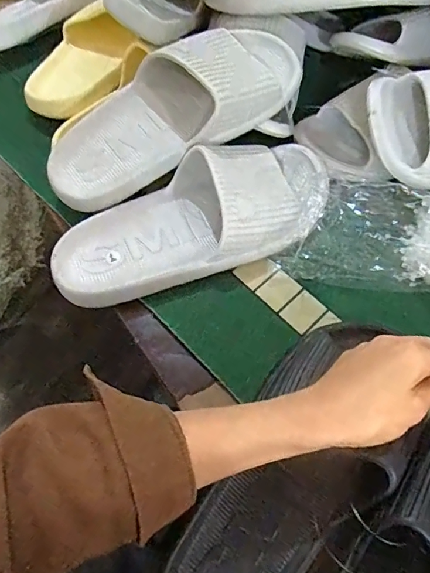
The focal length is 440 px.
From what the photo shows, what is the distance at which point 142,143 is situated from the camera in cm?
43.0

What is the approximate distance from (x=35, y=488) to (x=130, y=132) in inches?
12.86

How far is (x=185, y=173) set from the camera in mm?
436

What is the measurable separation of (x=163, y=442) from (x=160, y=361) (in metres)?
0.135

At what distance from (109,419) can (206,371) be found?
13.2 cm

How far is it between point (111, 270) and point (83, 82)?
28.2cm

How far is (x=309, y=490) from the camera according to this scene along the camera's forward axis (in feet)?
1.029

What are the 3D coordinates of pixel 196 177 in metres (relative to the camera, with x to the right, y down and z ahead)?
(-0.019, -0.110, 0.441)

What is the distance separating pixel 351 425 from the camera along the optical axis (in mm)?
275

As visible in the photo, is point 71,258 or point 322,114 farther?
point 322,114

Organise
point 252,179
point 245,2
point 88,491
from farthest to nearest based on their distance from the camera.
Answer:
point 245,2 > point 252,179 > point 88,491

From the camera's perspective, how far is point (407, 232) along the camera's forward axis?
0.411 m

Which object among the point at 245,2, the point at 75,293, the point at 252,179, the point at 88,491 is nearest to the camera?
the point at 88,491

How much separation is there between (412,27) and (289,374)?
1.291 ft

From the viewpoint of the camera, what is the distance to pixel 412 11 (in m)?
0.469

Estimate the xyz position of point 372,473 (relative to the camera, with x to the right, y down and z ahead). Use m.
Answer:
(0.112, 0.133, 0.310)

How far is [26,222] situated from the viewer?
1.982ft

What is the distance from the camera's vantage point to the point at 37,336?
0.671m

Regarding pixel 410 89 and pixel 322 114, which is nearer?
pixel 410 89

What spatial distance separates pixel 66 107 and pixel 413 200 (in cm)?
37.6

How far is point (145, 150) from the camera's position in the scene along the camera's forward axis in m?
0.430

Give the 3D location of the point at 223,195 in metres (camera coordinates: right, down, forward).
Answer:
(0.008, -0.082, 0.394)

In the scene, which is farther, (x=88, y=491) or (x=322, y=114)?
(x=322, y=114)
